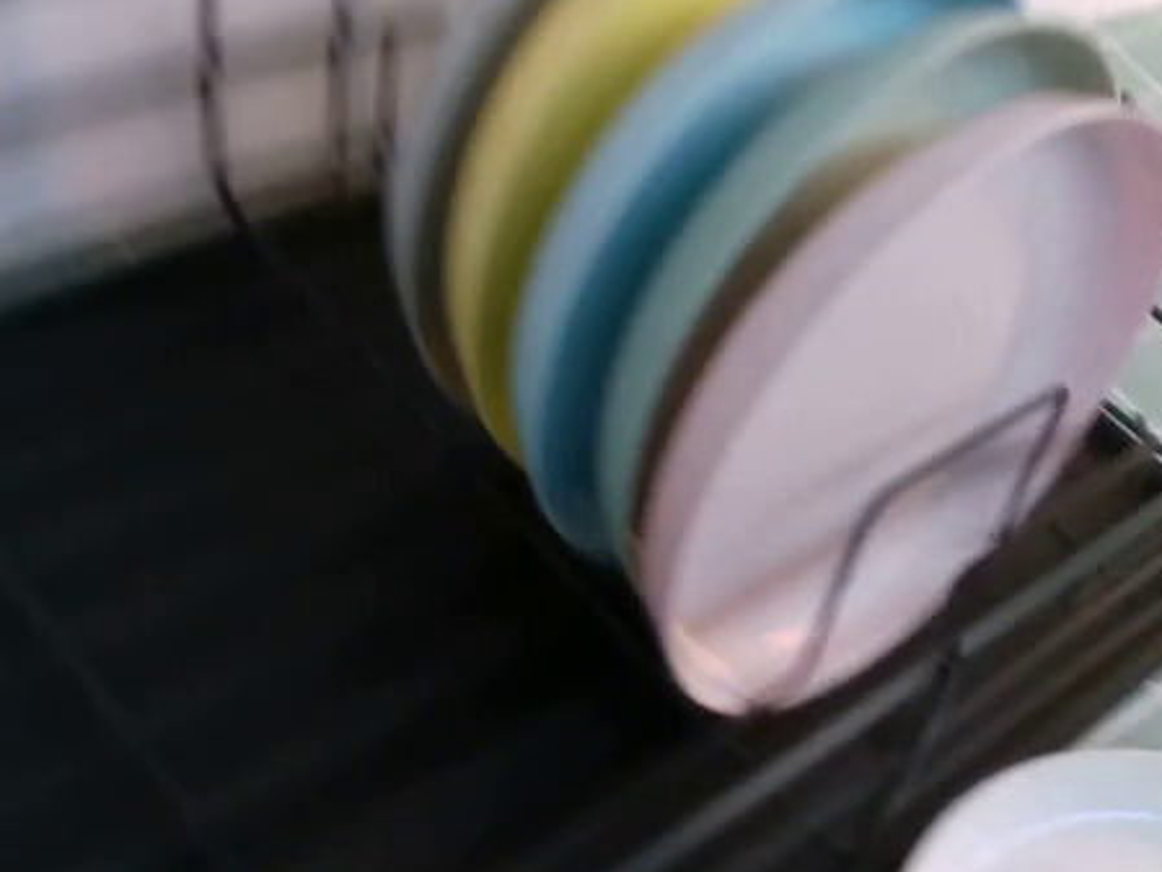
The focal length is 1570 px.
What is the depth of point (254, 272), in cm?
53.5
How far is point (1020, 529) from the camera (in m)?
0.542
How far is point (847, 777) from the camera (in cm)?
45.1
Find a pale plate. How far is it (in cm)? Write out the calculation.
Position in the image: (982, 278)
Endpoints: (671, 666), (1133, 111)
Size in pixels = sqrt((1133 - 671)^2 + (666 - 111)^2) = 722 px
True size ≈ 17.5 cm
Distance = focal length * true size / size in pixels = 1570 * 17.5 / 722 = 38.1 cm
